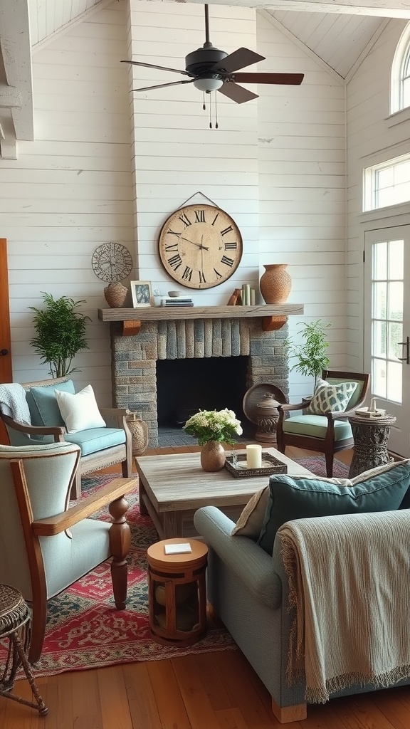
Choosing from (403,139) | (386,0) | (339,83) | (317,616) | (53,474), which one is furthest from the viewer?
(339,83)

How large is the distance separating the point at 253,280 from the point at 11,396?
2.80 meters

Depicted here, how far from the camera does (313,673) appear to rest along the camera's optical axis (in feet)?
6.91

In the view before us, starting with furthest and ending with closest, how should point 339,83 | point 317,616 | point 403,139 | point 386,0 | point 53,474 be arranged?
point 339,83
point 403,139
point 386,0
point 53,474
point 317,616

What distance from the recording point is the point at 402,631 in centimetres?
226

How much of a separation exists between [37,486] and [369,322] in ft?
15.2

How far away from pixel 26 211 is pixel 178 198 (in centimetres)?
144

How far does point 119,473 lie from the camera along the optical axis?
5547 mm

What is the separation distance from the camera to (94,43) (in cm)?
617

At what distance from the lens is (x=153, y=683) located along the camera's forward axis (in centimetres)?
254

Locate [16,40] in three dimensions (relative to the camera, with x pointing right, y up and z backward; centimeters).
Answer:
(-94, 162, -326)

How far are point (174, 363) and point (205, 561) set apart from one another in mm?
4173

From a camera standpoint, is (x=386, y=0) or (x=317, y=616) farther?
(x=386, y=0)

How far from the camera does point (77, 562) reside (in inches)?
111

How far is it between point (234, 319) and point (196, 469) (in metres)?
2.69

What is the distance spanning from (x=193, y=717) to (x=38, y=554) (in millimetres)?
838

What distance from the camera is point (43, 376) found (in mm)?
6355

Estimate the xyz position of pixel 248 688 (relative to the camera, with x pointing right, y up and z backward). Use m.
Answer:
(0.17, -1.24, -2.50)

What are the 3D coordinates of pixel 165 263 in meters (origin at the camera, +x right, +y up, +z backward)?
(-0.38, 0.97, -6.27)

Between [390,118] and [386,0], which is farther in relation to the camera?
[390,118]

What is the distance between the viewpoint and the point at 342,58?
6559 millimetres

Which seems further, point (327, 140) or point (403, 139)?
point (327, 140)

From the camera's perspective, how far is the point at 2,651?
2738 millimetres
